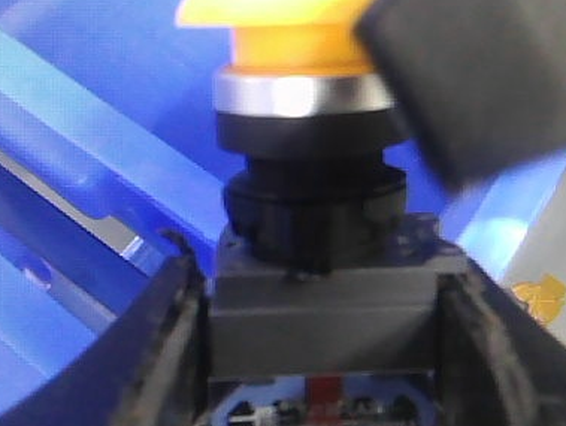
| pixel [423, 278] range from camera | 10.8 centimeters |
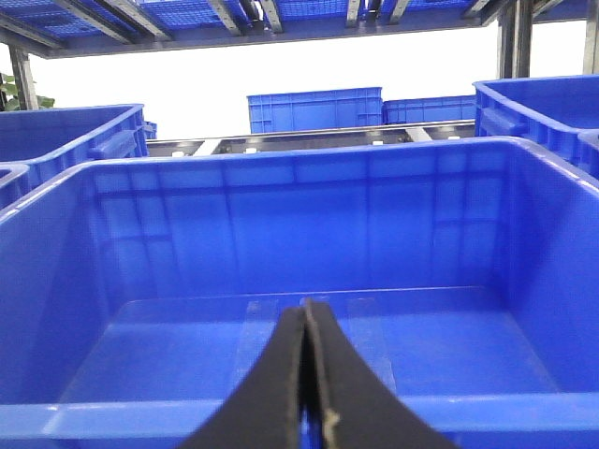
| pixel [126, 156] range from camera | 65.3 centimeters |
